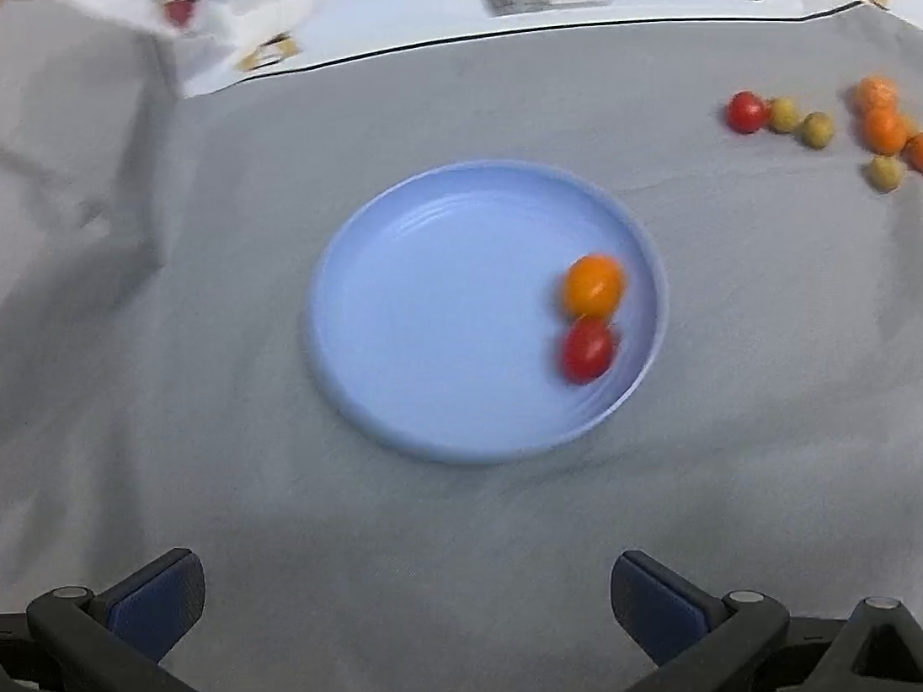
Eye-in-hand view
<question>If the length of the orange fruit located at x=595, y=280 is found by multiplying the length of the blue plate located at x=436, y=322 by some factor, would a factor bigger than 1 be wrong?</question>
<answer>yes</answer>
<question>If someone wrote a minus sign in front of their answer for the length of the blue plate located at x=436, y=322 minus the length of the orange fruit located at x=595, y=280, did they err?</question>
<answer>yes</answer>
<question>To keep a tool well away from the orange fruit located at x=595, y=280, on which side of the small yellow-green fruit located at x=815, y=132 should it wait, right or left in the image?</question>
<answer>right</answer>
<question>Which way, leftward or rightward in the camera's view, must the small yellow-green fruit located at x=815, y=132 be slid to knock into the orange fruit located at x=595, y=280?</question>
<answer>leftward</answer>
